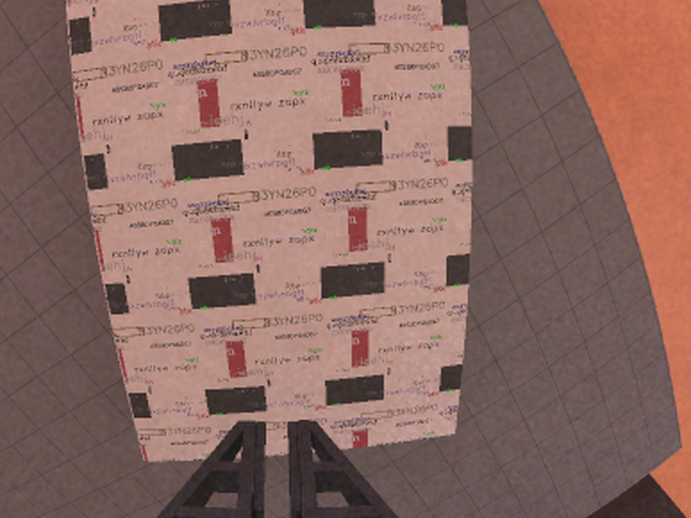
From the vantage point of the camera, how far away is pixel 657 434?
350 mm

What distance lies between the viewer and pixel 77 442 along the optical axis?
27.3cm

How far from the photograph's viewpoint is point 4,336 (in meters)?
0.245

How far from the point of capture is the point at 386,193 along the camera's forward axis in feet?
0.718

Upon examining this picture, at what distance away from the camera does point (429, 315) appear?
0.241 m

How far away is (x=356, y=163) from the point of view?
21.3 centimetres

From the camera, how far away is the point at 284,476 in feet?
0.987

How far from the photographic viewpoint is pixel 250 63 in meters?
0.193
